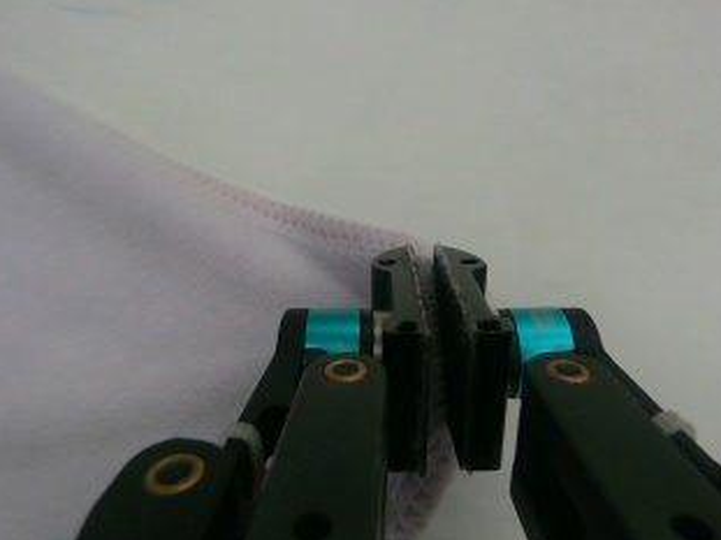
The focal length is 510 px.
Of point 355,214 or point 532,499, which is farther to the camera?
point 355,214

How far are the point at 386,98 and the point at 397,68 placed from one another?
0.01m

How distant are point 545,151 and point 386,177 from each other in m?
0.05

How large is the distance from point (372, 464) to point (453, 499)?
0.04 m

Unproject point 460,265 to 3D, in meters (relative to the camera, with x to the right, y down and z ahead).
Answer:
(0.018, -0.001, 0.091)

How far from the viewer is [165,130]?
13.3 centimetres

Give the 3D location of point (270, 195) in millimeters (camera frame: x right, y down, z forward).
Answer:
(-22, -18, 124)

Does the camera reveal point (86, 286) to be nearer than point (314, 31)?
Yes

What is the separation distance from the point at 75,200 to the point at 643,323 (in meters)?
0.13

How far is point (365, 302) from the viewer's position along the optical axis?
10.3 centimetres

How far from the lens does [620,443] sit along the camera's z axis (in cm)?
5.3

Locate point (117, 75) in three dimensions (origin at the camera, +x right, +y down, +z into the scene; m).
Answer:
(-0.067, -0.054, 0.140)

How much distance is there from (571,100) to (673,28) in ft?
0.19

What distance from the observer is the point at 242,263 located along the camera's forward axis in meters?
0.10

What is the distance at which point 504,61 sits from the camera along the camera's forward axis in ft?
0.51

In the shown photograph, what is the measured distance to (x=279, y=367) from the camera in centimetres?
7.3

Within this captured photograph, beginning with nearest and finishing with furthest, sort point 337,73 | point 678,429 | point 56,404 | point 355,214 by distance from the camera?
point 678,429 < point 56,404 < point 355,214 < point 337,73

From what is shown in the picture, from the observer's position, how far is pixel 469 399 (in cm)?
7.5

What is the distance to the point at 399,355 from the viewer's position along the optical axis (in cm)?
7.4

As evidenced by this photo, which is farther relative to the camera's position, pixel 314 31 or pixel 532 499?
pixel 314 31

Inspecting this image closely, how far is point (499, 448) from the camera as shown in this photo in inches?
3.02

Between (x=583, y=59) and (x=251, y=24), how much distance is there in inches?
4.13

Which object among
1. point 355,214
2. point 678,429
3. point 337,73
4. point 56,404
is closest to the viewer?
point 678,429
